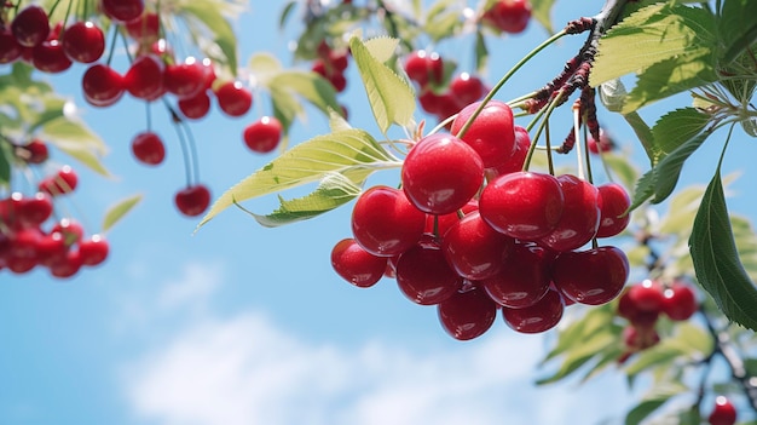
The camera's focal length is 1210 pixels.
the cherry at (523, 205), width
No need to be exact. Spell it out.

Two centimetres

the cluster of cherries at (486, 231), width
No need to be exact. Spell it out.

Eight centimetres

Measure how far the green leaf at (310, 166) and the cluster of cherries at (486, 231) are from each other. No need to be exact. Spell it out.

Six centimetres

